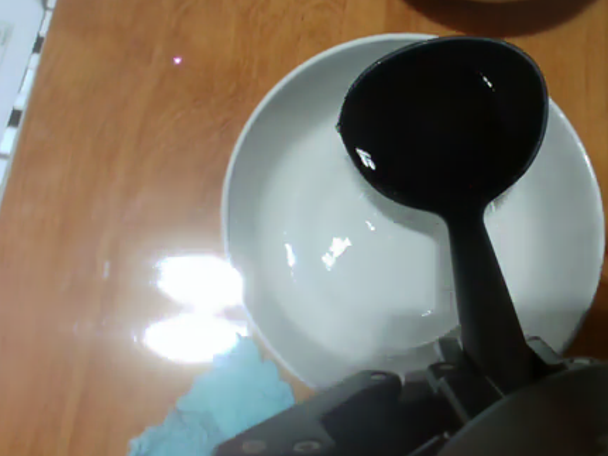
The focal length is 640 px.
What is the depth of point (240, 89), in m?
0.38
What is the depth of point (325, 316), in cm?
33.3
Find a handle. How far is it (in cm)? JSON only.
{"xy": [494, 345], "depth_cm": 15.5}
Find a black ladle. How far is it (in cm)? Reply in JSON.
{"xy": [442, 126], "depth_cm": 24.7}
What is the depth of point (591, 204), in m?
0.31
